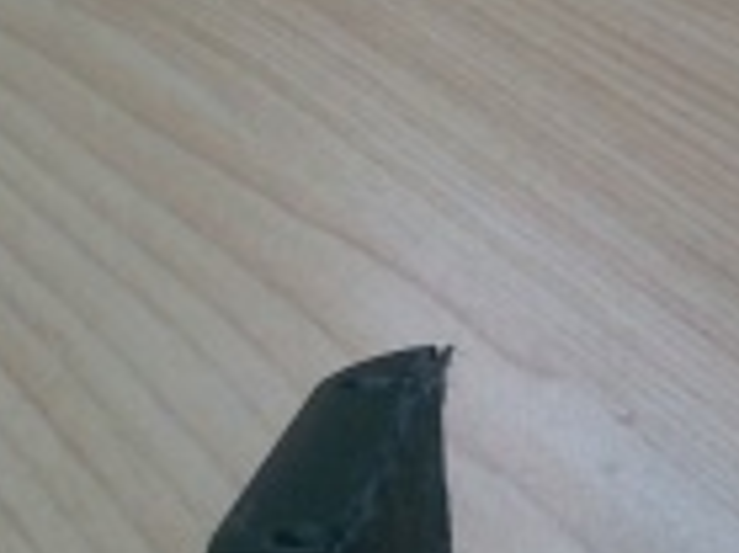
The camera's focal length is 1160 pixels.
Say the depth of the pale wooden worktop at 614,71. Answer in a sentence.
The scene depth at the pale wooden worktop at 614,71 is 19.6 cm.
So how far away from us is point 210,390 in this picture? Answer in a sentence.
As far as I can tell, point 210,390 is 17.8 cm from the camera.
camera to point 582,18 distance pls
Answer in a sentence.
Measured from the camera, point 582,18 is 20.5 cm away.
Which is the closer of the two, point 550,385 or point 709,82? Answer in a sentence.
Depth-wise, of point 550,385 and point 709,82, the nearer is point 550,385.
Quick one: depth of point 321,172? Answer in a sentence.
Point 321,172 is at a depth of 19.8 cm.
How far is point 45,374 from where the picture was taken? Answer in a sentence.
The z-distance from the camera to point 45,374 is 18.8 cm.
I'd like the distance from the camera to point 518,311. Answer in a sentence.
The distance between the lens and point 518,311 is 17.3 cm.
